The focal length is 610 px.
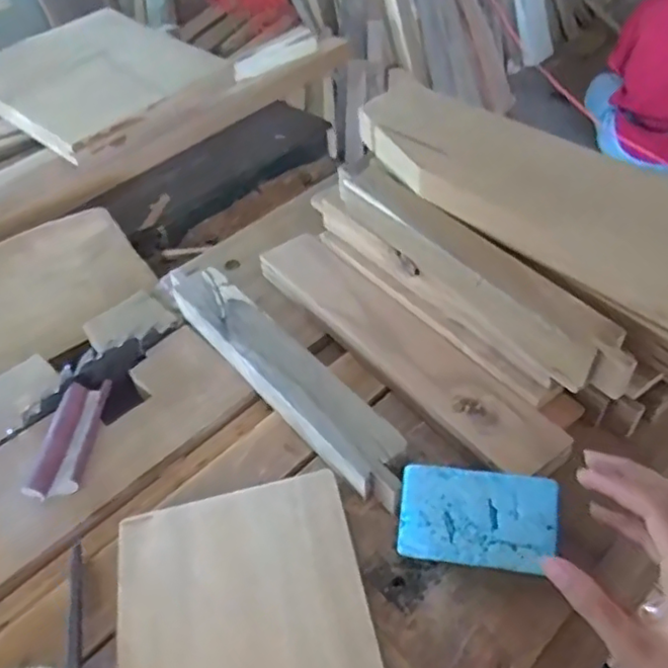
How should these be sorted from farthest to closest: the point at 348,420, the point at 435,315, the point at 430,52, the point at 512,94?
the point at 512,94, the point at 430,52, the point at 435,315, the point at 348,420

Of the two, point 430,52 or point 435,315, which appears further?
point 430,52

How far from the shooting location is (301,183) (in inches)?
38.33

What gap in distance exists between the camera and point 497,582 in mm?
406

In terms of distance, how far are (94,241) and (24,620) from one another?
453mm

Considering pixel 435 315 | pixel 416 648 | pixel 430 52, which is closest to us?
pixel 416 648

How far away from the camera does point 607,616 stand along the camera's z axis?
343 mm

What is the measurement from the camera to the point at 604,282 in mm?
443

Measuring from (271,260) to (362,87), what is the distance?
1.81m

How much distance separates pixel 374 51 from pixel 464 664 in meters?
2.20

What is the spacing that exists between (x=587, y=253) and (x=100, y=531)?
16.50 inches

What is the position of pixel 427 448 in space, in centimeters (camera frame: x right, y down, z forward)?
(7.5, 9.2, 49.2)

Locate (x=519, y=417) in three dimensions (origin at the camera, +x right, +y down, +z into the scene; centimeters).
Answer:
(14.1, 6.4, 46.9)

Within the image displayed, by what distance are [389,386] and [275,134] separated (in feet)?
2.10

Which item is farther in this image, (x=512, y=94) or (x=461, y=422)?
(x=512, y=94)

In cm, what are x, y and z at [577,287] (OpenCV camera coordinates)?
(18.1, -3.4, 46.0)

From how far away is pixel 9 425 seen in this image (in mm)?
525

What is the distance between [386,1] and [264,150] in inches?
59.35

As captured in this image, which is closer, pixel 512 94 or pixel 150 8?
pixel 150 8

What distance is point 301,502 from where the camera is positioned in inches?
17.65

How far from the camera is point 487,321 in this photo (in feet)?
1.61

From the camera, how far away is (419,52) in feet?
7.21

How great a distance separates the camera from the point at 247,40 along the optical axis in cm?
240.3
